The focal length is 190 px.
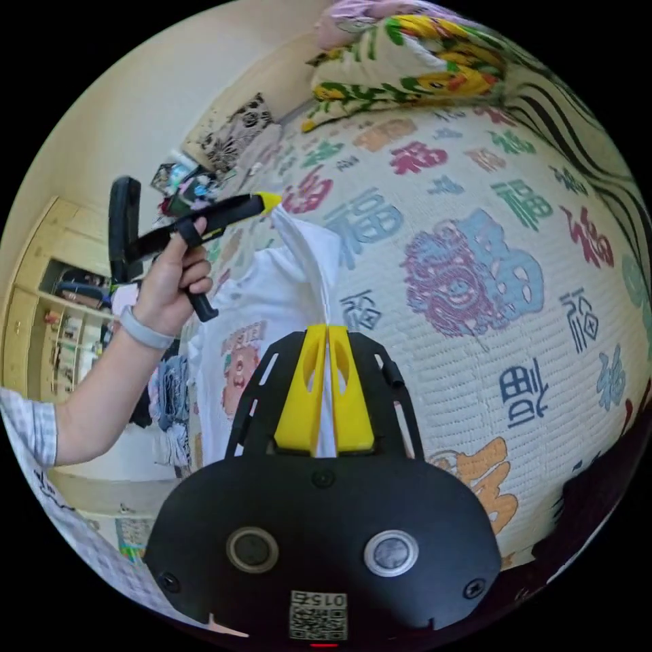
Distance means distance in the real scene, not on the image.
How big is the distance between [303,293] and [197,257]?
16.4 cm

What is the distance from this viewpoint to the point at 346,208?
0.289m

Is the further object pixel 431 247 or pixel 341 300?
pixel 341 300

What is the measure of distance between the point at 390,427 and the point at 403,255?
8.41 inches

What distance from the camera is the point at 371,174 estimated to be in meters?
0.278

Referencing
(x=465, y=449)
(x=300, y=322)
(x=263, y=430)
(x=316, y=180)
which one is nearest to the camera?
(x=263, y=430)

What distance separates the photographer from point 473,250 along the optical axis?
169 millimetres

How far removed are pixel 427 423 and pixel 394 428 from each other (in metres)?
0.142

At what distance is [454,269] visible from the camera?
179mm

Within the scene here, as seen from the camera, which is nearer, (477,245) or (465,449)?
(465,449)

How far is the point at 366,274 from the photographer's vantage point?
0.240 metres

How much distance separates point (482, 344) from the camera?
0.151 metres

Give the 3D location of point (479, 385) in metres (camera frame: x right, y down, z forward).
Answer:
(0.147, 0.052, 0.145)

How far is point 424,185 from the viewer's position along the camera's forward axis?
0.217 m

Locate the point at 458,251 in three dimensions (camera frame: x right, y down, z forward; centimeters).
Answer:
(15.0, -9.1, 17.8)

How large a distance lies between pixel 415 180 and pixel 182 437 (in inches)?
37.46

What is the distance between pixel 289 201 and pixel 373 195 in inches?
9.41

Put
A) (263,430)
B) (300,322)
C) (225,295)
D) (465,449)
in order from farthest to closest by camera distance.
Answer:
(225,295)
(300,322)
(465,449)
(263,430)

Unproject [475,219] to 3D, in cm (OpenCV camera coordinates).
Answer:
(18.4, -13.9, 17.0)

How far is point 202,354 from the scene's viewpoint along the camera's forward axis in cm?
51.4

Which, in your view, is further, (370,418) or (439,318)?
(439,318)

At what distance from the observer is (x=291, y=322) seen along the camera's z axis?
300 millimetres

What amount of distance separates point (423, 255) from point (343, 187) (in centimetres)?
23.3
